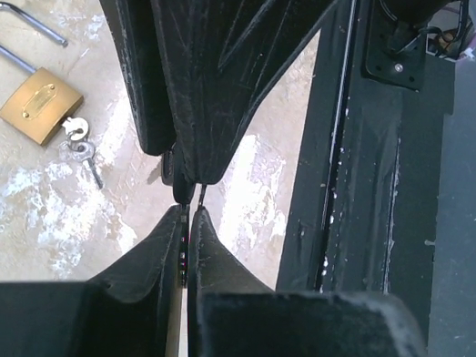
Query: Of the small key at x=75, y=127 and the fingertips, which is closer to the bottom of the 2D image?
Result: the fingertips
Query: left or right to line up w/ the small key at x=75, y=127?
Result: left
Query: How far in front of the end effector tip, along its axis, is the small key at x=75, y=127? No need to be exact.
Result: 15 cm
